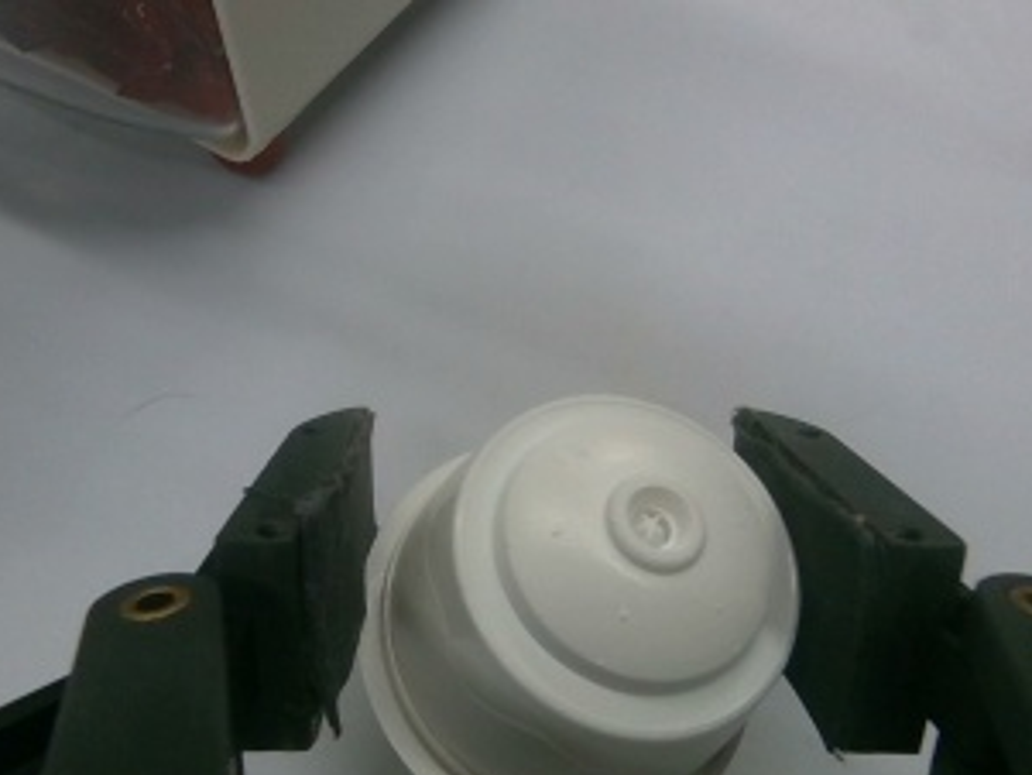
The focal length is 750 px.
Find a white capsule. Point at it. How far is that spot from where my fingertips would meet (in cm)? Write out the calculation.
Where the fingertips would meet: pixel (541, 454), depth ≈ 11.2 cm
White capsule: pixel (588, 591), depth ≈ 7.1 cm
Ahead = object depth - fingertip depth = 7.1 - 11.2 = -4.1 cm
Right of the fingertips ≈ 0.1 cm
Down from the fingertips ≈ 1.1 cm
Distance = √(ahead² + right² + down²) = √((-4.1)² + 0.1² + 1.1²) = 4.2 cm
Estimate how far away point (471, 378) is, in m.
0.149
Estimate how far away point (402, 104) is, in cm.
19.0
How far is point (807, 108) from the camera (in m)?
0.196
